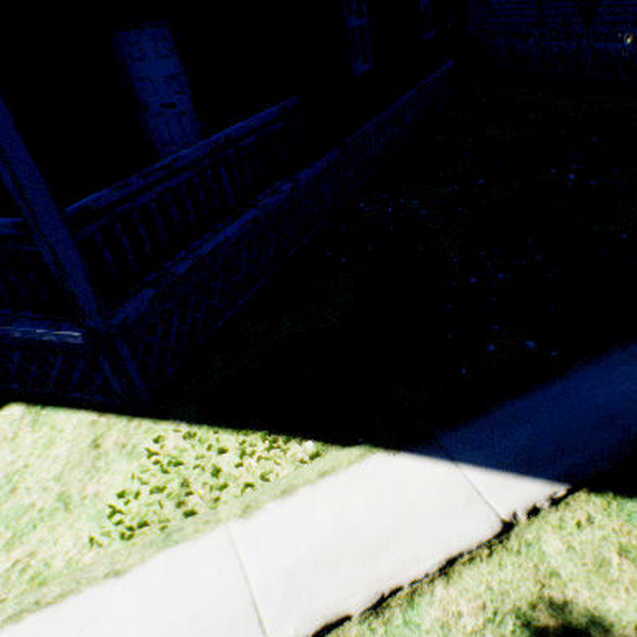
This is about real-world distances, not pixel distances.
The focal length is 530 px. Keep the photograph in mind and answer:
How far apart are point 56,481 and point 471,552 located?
380cm

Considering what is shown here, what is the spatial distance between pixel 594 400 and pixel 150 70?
8.58 m

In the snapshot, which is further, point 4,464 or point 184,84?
point 184,84

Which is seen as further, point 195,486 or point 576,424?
point 195,486

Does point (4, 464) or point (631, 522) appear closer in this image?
point (631, 522)

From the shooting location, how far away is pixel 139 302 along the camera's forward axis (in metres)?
5.51

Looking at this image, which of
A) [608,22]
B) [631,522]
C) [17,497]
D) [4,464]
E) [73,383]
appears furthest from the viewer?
[608,22]

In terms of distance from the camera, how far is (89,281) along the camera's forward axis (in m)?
5.11

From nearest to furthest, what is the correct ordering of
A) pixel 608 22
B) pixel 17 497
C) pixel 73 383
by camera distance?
pixel 17 497 < pixel 73 383 < pixel 608 22

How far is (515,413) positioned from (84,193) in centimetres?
835

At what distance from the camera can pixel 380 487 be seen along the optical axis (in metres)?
4.07

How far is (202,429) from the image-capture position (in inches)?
209

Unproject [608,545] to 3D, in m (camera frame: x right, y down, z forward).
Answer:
(1.94, 1.52, 3.20)

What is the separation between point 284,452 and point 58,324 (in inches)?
98.7

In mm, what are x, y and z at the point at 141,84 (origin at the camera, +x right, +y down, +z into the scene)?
(-2861, -3855, 9649)

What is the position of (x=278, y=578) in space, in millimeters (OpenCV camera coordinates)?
(-261, 1804, 3606)

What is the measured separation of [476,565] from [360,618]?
83 centimetres

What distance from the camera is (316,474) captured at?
14.2 ft

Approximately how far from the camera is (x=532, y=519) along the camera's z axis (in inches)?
138

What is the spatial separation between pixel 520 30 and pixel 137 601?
2482 cm

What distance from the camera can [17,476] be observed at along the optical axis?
17.4ft

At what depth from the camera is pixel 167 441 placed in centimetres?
528

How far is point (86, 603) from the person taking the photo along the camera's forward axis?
3.81 metres
